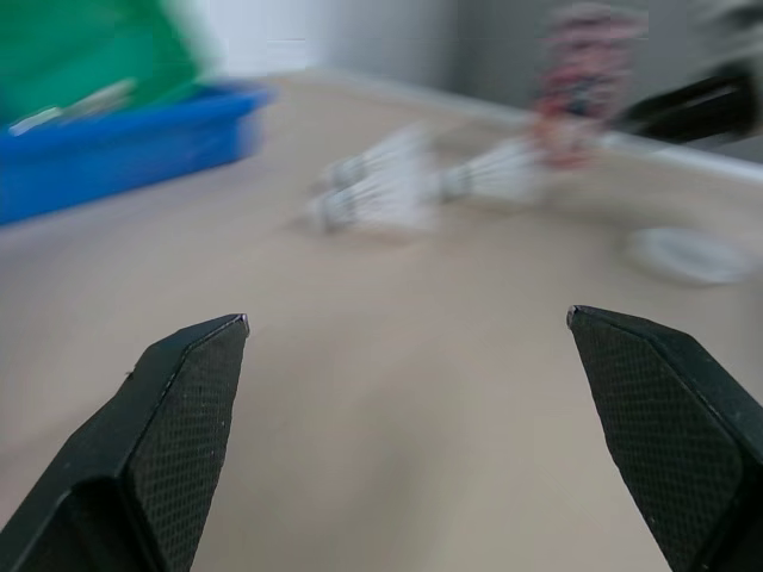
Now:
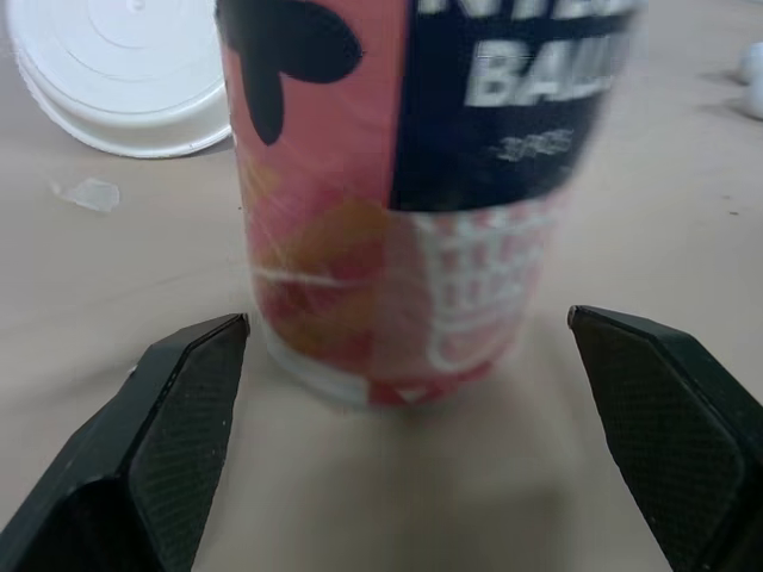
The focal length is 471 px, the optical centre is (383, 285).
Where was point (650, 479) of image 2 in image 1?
on the gripper
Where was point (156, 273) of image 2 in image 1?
out of view
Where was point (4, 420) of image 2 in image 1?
out of view
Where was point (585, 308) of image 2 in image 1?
on the gripper
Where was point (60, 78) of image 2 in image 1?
out of view
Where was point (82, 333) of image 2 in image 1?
out of view
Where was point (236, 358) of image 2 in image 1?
on the gripper
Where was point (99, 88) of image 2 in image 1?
out of view
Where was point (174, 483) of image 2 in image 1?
on the gripper
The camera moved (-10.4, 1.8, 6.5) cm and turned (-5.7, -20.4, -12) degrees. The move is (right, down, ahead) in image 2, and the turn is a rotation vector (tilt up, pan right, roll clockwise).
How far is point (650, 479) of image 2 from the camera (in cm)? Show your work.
Match in image 1: it moves with the camera, so can't triangulate
Estimated depth ≈ 7.2 cm
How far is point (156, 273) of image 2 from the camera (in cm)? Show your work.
Match in image 1: out of view, so can't triangulate
Estimated depth ≈ 13.0 cm
